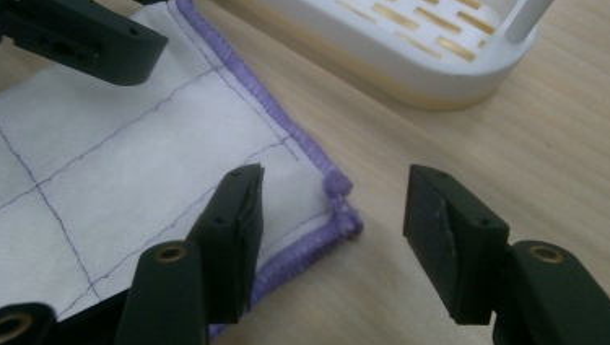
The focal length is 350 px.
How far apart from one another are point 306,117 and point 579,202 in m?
0.112

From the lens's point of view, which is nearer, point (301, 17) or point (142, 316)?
point (142, 316)

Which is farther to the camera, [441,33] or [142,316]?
[441,33]

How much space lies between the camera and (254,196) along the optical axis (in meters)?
0.088

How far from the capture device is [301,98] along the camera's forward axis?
155mm

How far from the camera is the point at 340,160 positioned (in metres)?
0.144

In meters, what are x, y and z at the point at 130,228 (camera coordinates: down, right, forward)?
(0.021, -0.065, 0.132)

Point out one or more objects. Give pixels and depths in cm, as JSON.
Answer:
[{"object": "cloth", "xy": [119, 174], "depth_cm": 14.1}, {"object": "rack", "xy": [446, 70], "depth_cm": 12.8}]

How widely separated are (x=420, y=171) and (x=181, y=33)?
0.409ft

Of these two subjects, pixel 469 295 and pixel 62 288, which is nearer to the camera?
pixel 469 295

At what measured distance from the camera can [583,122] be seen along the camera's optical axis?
0.485 ft

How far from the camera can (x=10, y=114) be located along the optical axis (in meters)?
0.153

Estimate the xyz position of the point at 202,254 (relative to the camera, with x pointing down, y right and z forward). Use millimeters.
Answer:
(16, -20, 69)

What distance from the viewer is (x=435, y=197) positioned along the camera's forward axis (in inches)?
3.34

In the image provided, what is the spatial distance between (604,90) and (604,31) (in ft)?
0.110

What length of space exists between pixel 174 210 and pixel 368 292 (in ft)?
0.244

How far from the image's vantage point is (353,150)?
146mm

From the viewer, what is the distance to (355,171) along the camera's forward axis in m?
0.142
